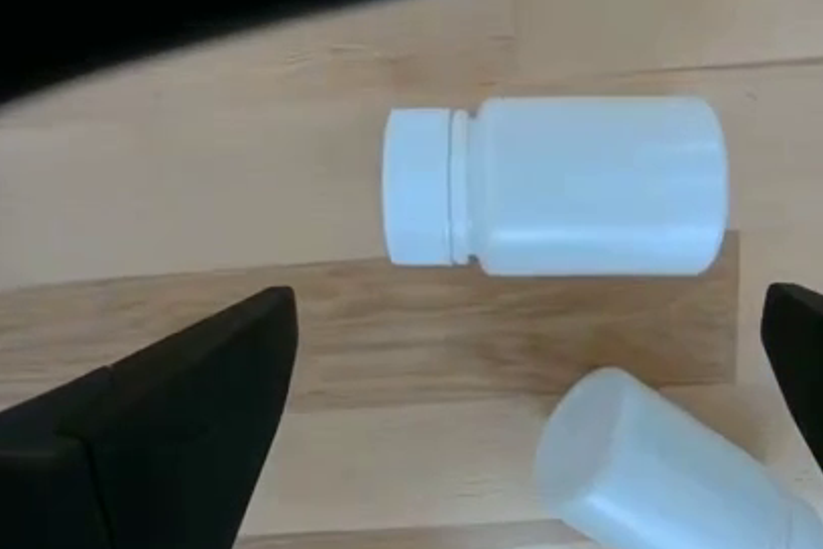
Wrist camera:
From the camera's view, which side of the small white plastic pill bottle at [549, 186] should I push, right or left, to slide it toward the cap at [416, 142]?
Right.

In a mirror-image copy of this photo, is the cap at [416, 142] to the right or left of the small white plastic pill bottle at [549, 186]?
Right.

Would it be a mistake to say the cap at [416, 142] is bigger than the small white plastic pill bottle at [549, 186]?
Yes.

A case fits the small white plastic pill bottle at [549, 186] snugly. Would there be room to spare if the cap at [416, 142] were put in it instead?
Yes.

